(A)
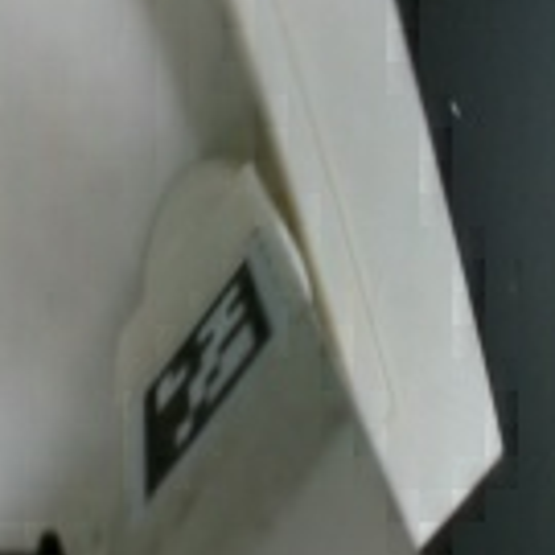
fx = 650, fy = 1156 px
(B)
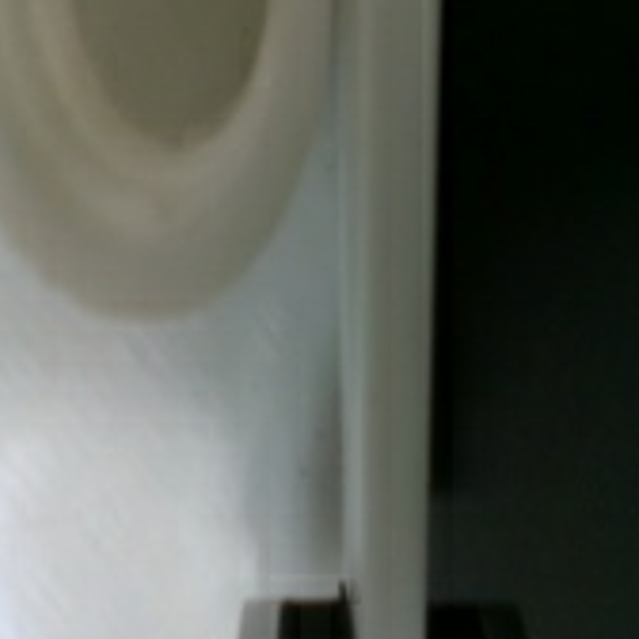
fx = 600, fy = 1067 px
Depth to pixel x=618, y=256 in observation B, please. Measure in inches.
Roughly 4.8 in.

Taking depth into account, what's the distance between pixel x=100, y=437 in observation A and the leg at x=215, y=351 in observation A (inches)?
Roughly 2.9 in.

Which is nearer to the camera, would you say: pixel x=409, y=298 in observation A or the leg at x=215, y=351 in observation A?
The leg at x=215, y=351 in observation A.

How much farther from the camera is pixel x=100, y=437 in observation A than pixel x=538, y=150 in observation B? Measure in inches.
1.5 in.

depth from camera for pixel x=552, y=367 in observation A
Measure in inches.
Roughly 7.1 in.

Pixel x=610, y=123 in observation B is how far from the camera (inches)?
Roughly 4.6 in.

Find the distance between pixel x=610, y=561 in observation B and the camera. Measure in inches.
Roughly 5.4 in.

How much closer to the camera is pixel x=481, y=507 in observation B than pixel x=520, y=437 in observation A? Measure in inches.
2.0 in.

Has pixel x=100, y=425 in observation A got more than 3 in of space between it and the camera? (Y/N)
Y.

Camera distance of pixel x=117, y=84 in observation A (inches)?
Roughly 5.6 in.

